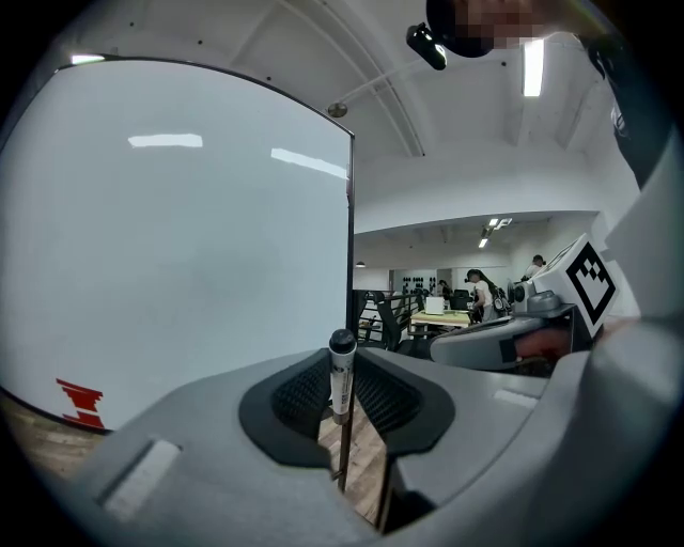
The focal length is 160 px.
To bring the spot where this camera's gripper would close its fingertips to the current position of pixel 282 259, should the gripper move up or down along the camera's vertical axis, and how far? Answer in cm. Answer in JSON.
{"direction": "up", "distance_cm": 7.8}

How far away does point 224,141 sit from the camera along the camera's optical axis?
237 mm

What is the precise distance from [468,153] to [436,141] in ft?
1.729

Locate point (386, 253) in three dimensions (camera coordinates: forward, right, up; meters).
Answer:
(4.148, 1.174, 0.450)

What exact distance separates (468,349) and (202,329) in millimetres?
364

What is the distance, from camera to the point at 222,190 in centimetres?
24.7

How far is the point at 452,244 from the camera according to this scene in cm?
377.2

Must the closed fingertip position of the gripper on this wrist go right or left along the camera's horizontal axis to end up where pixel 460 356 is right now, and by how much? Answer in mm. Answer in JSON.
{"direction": "right", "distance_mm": 89}

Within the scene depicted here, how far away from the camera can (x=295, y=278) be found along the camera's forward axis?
13.59 inches

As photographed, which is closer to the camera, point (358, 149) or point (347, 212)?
point (347, 212)

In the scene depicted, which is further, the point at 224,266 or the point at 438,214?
the point at 438,214

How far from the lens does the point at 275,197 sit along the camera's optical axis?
31.8 cm

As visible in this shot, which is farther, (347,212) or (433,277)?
(433,277)

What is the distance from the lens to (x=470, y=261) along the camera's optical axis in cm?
348.8

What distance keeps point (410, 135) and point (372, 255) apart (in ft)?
9.615

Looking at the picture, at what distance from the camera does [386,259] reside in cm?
415.0

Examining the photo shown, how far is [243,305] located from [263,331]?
0.067m

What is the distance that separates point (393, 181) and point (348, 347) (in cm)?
300.1

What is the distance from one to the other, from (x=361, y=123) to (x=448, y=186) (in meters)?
1.566

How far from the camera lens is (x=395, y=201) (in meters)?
2.466

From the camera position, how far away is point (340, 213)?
0.438m

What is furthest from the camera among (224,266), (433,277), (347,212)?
(433,277)

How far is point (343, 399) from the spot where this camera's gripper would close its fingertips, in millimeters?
55

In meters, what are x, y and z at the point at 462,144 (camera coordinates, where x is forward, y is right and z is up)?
(1.776, 1.882, 1.975)

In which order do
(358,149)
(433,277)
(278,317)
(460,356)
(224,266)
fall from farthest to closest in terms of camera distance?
(433,277), (358,149), (278,317), (224,266), (460,356)

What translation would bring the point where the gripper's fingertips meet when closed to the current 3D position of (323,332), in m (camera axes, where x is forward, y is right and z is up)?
(0.274, -0.054, -0.101)

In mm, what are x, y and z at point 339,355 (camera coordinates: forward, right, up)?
(99, -2, -56)
